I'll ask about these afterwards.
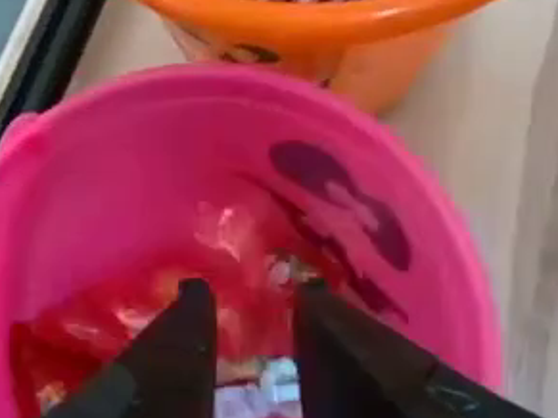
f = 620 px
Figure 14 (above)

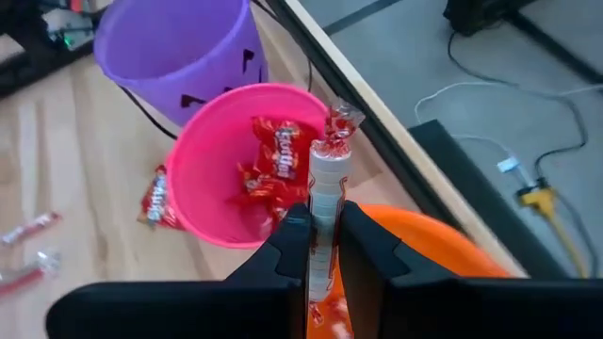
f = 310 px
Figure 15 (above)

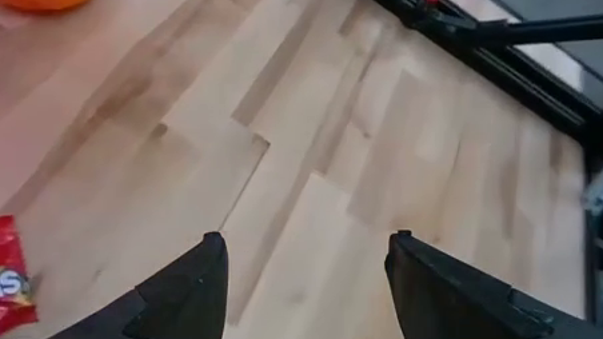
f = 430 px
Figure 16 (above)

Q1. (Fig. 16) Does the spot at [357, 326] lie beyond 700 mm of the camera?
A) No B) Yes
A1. A

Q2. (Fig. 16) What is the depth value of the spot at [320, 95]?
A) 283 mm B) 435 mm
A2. B

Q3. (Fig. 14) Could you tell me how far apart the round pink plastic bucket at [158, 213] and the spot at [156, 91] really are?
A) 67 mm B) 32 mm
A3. A

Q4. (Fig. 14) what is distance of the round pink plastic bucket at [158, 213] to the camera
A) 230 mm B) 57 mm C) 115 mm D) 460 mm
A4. A

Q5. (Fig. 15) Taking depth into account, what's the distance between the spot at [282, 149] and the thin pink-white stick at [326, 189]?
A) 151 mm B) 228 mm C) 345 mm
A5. B

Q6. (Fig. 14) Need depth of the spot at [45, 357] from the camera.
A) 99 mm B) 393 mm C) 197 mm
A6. C

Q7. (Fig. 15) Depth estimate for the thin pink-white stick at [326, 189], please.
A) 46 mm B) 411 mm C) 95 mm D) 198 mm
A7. C

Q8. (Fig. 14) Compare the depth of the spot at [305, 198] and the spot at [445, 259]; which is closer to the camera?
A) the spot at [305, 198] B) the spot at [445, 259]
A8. B

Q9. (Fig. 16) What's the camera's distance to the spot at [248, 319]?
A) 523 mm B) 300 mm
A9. B

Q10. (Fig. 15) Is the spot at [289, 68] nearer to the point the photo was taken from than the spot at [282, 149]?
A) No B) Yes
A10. A

